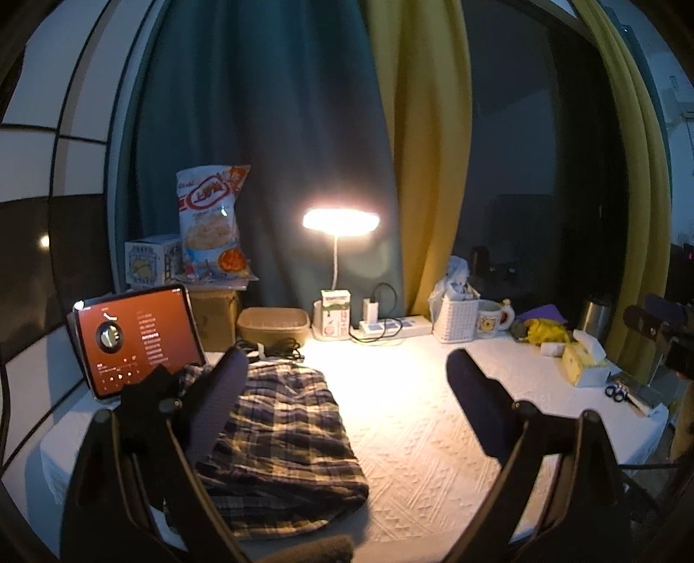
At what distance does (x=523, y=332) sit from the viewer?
1.889 ft

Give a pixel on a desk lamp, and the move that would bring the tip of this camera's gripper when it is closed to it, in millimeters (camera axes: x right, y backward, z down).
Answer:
(341, 221), offset (-8, -382, -151)

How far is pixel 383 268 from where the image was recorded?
2.045 feet

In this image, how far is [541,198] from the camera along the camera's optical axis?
86.5 centimetres

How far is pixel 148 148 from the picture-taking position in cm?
44.5

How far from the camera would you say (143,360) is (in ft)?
1.179

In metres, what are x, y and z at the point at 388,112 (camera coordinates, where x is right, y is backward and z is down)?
(0.098, -0.505, -0.379)

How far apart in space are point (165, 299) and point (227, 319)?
139mm

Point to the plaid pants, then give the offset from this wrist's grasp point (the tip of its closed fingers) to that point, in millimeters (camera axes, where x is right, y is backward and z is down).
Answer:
(282, 438), offset (-78, -153, 163)

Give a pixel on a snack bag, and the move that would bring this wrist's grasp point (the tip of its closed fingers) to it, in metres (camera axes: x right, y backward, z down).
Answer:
[213, 225], offset (-0.293, -0.398, -0.156)

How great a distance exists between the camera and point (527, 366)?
482 millimetres

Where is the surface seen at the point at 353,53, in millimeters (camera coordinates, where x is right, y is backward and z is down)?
(17, -414, -487)

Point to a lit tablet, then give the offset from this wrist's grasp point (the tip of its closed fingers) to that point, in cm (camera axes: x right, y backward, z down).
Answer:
(135, 338), offset (-37.7, -22.6, 7.0)

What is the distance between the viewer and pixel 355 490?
9.23 inches

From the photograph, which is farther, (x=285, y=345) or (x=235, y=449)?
(x=285, y=345)

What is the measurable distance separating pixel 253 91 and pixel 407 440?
0.765 m

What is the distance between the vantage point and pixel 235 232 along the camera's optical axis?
56.1 cm

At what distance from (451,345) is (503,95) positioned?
38.52 inches

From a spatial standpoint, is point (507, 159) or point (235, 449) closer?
point (235, 449)

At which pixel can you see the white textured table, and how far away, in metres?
[412,433], 0.363 metres

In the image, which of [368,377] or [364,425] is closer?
[364,425]

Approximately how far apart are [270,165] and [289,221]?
0.140 m
